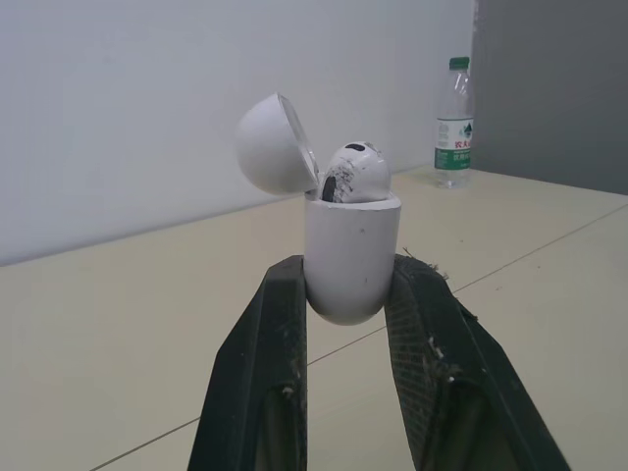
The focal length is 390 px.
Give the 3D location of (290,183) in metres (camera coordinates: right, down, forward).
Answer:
(-0.005, -0.010, 0.078)

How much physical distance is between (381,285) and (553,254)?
0.450 meters

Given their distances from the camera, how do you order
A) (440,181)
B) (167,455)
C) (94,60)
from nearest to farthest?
(167,455)
(94,60)
(440,181)

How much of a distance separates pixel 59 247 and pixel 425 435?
63.3 centimetres

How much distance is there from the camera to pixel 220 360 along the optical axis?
0.064 m

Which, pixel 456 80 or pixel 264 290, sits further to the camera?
pixel 456 80

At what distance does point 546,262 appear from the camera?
0.431 meters

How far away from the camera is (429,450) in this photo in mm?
65

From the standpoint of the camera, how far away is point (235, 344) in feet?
0.217

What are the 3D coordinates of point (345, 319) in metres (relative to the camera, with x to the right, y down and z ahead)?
(0.007, 0.018, 0.085)

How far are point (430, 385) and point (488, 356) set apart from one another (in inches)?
0.42

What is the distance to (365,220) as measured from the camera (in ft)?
0.251

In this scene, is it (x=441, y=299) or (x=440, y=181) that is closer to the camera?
(x=441, y=299)

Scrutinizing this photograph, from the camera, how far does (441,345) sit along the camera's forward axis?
0.207ft

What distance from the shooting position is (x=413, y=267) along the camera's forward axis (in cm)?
8.1

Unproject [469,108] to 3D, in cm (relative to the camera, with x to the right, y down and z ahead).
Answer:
(27.7, -22.8, 68.6)

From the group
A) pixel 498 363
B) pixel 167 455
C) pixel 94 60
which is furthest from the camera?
pixel 94 60

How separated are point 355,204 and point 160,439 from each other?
0.232 meters

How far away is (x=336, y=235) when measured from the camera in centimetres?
7.8

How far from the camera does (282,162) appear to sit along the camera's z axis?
2.93 inches

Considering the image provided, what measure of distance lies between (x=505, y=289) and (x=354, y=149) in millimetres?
358

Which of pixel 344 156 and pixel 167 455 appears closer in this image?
pixel 344 156

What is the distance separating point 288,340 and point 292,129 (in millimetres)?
39
